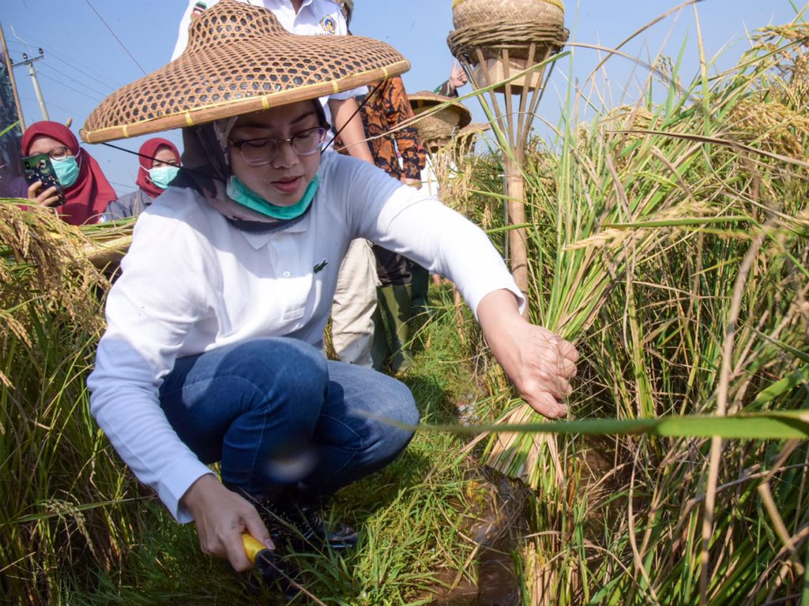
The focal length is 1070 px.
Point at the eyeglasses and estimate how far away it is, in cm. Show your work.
Location: (272, 146)
Opposite edges: (239, 153), (325, 137)
Size in the image = sqrt((325 - 239)^2 + (153 - 137)^2) = 87 px
True size: about 12.7 cm
Distance from the camera = focal length * true size / size in the image = 1070 * 12.7 / 87 = 156.2 cm
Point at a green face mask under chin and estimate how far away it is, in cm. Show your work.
Location: (266, 206)
Opposite edges: (226, 192), (310, 203)
Size in the image = sqrt((310 - 226)^2 + (203 - 192)^2) = 85 px
True size: about 12.8 cm
Distance from the camera = focal length * true size / size in the image = 1070 * 12.8 / 85 = 161.1 cm
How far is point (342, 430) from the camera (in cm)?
173.0
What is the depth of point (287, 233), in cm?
166.0
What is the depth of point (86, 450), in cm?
171.8
